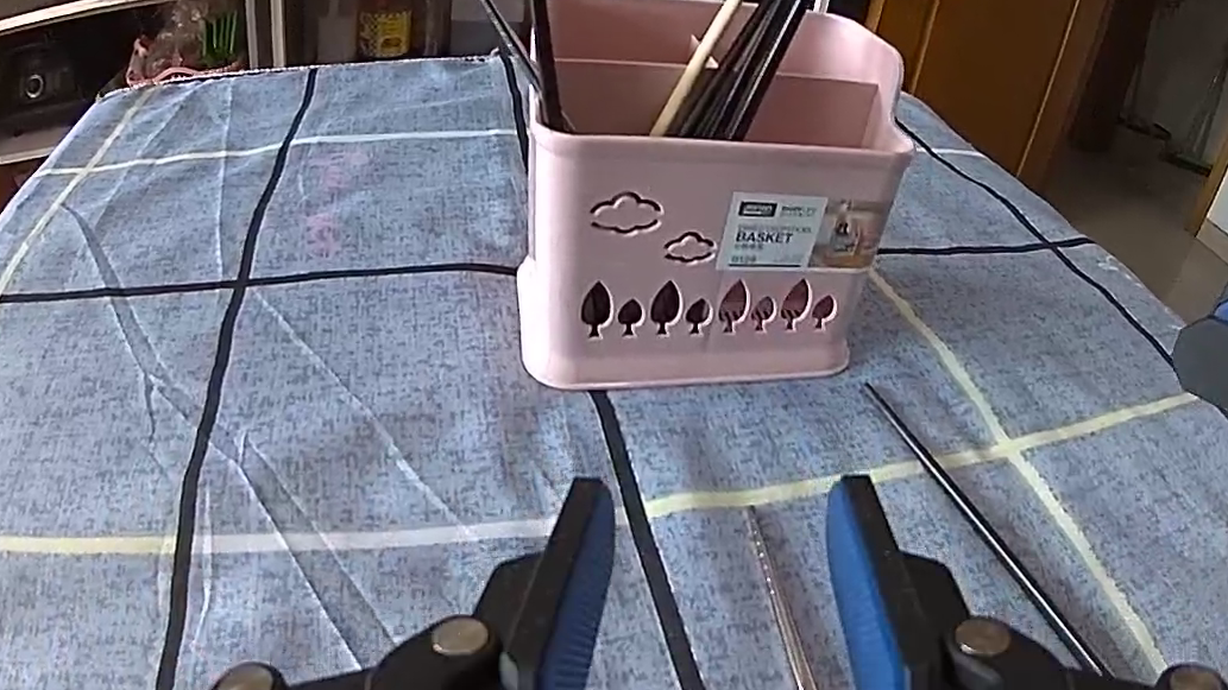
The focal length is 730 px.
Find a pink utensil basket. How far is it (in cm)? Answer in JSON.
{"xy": [677, 261], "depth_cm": 27.7}
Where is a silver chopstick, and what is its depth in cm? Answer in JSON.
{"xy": [782, 615], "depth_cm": 22.2}
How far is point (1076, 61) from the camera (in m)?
1.73
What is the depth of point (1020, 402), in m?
0.33
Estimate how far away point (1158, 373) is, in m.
0.37
